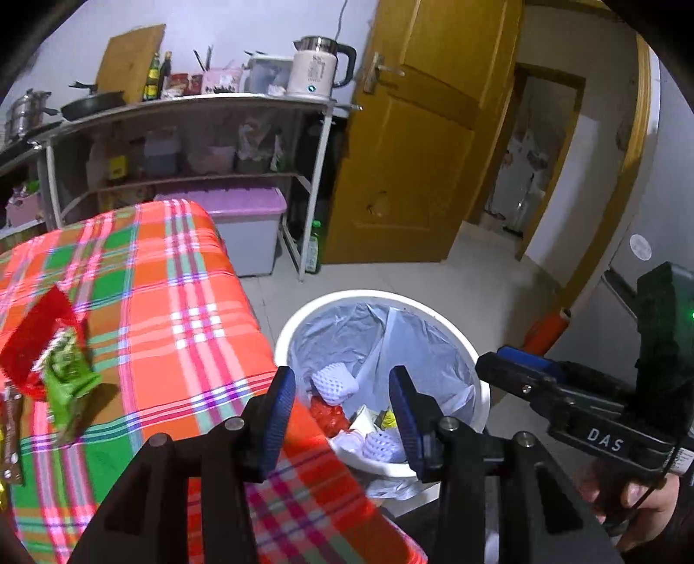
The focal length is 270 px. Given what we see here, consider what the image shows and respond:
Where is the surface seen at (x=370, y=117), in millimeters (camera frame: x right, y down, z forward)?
(102, -716, 843)

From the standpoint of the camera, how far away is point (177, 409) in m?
0.141

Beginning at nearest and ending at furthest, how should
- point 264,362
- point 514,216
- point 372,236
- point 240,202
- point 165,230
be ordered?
point 264,362 → point 165,230 → point 240,202 → point 372,236 → point 514,216

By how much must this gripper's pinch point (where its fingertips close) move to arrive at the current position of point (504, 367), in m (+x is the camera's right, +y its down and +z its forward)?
(0.094, 0.003, 0.003)

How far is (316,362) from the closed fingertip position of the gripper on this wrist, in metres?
0.259

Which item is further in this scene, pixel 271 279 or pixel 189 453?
pixel 271 279

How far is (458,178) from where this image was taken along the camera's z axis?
1193 millimetres

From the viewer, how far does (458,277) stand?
4.907ft

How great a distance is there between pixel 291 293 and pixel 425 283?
70.1 cm

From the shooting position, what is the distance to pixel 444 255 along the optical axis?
154.8 cm

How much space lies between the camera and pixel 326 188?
3.557 feet

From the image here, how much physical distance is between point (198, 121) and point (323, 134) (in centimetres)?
63.5

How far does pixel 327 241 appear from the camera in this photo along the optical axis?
46.20 inches

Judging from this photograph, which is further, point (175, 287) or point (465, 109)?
point (465, 109)

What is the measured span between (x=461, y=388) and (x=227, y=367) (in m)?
0.273

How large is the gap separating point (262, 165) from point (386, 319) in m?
0.949

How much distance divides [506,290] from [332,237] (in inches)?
47.95

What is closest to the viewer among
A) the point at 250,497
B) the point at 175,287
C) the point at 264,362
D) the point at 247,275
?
the point at 250,497

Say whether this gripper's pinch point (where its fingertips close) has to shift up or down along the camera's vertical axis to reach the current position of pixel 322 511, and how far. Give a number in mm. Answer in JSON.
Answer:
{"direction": "down", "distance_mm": 83}

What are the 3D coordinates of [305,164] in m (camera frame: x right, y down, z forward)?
(-0.172, -0.608, 1.050)

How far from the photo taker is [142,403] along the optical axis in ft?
0.437

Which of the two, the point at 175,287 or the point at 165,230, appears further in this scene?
the point at 165,230

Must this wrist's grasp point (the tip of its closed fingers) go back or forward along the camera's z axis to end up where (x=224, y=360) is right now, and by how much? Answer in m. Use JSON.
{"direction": "forward", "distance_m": 0.049}

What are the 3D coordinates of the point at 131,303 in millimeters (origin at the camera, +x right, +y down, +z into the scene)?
(-202, 0, 193)

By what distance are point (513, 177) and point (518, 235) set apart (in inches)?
30.62

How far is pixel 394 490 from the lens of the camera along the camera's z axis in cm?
22.8

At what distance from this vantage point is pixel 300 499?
0.394 feet
